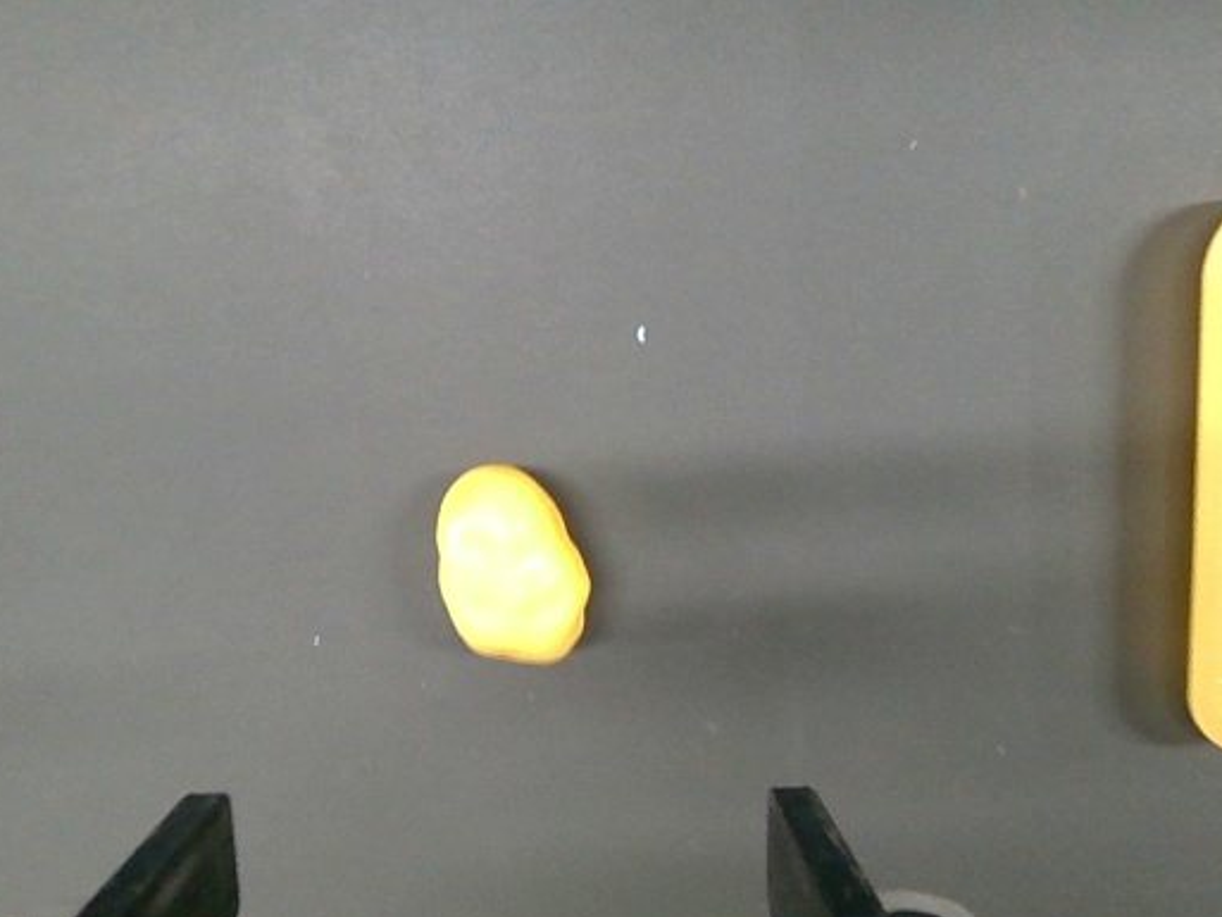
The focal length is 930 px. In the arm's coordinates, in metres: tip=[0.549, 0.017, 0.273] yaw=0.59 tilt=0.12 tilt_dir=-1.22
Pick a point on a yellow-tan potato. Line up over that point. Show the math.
Yellow-tan potato: at (508, 568)
Going straight down, the gripper lands at: (555, 524)
Error right in the picture ≈ -0.021 m
Error up in the picture ≈ -0.016 m
Picture right, in the arm's axes = (cos(yaw), sin(yaw)) = (cos(0.59), sin(0.59)) = (0.831, 0.556)
Picture up, in the arm's axes = (-sin(yaw), cos(yaw)) = (-0.556, 0.831)
Move = error right × picture right + error up × picture up = -0.021 × (0.831, 0.556) + (-0.016) × (-0.556, 0.831) = (-0.009, -0.025) m
Goal = tip + move = (0.549, 0.017) + (-0.009, -0.025) = (0.540, -0.008) m
Distance to move = √((-0.009)² + (-0.025)²) = 0.027 m
Lined up to begin with (within 0.02 m)? 0.027 ≥ 0.02, so no
